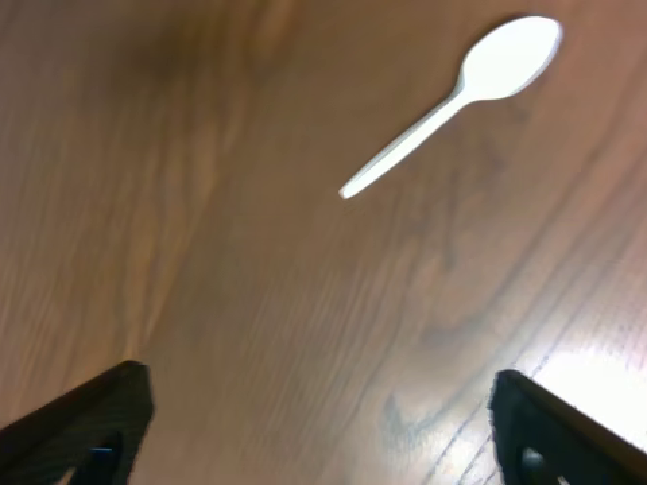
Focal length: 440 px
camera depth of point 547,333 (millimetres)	301
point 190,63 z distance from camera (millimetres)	315
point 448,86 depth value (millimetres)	296
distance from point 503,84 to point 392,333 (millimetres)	184
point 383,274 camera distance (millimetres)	311
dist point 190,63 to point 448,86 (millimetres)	183
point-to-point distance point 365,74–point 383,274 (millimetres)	139
